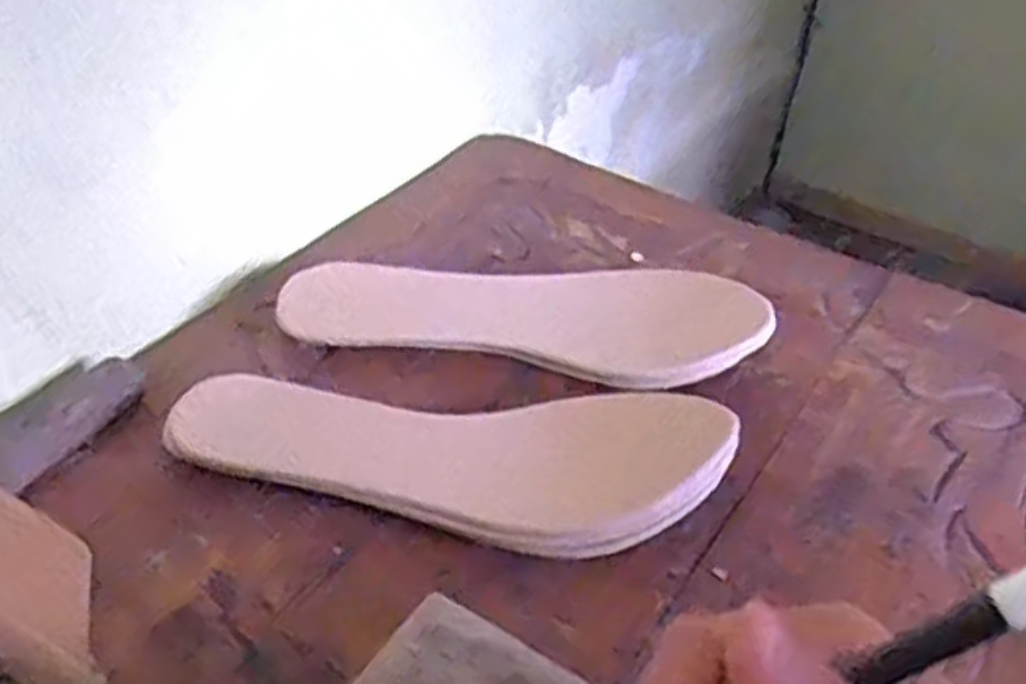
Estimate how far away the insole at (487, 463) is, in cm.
41.7
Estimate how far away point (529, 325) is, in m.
0.487
